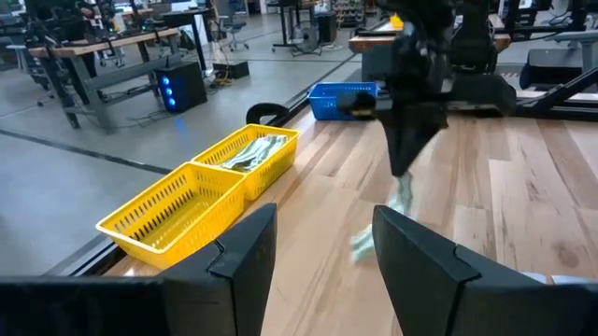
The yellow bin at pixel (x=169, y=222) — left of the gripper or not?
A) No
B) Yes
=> B) Yes
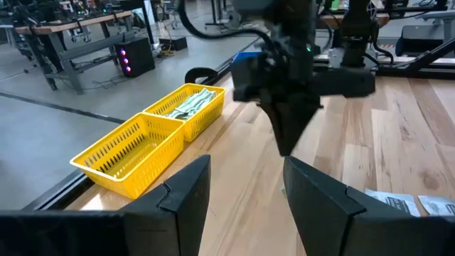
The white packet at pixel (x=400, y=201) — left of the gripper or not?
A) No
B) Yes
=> A) No
